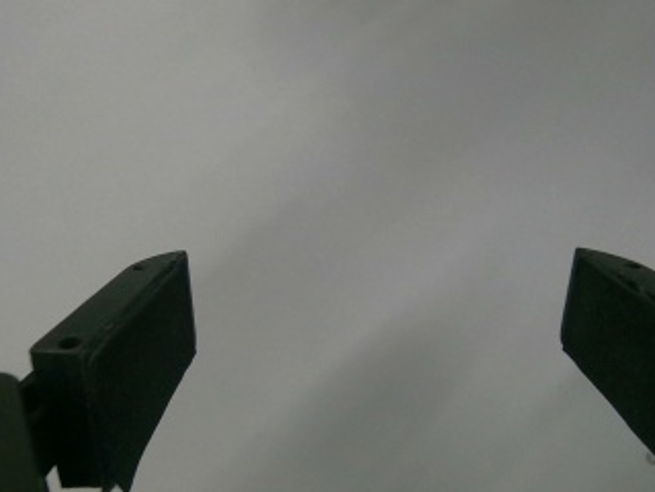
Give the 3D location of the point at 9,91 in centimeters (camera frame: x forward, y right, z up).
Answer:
(28.1, -20.3, 9.9)

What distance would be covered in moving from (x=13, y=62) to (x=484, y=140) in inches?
12.24

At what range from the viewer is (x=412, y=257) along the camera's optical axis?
6.24 inches

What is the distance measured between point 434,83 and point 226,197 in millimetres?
106

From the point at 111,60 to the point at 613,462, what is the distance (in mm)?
310

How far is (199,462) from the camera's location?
14.0 cm

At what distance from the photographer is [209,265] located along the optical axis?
0.582 feet

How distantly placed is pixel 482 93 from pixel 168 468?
0.186m

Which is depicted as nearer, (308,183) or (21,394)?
(21,394)

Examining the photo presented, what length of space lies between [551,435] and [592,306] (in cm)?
5.7

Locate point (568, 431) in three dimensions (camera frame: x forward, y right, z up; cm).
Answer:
(12.1, 6.7, -5.1)

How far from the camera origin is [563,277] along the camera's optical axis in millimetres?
142

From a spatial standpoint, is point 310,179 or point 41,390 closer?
point 41,390

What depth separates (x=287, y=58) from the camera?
0.759ft

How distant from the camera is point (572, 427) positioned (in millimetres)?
122

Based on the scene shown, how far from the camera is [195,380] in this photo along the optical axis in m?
0.155

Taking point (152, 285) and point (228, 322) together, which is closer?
point (152, 285)

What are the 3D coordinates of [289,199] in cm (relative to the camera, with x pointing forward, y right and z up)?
(18.4, -1.6, 1.9)

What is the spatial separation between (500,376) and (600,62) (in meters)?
0.140

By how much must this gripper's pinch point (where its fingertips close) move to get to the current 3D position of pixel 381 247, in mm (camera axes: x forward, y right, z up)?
(51, 9, 6)

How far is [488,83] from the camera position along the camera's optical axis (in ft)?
0.626

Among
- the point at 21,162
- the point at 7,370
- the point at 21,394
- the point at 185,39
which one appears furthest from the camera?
the point at 185,39

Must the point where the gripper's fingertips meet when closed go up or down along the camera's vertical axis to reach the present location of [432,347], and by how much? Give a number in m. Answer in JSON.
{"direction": "down", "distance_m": 0.026}

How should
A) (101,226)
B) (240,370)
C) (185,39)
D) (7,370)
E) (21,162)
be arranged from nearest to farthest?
(240,370) < (7,370) < (101,226) < (21,162) < (185,39)

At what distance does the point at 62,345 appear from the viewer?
0.217 feet

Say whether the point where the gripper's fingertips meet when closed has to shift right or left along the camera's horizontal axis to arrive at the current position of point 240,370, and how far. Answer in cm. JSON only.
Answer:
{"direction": "left", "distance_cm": 4.1}

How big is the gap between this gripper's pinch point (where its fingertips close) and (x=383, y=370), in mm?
44
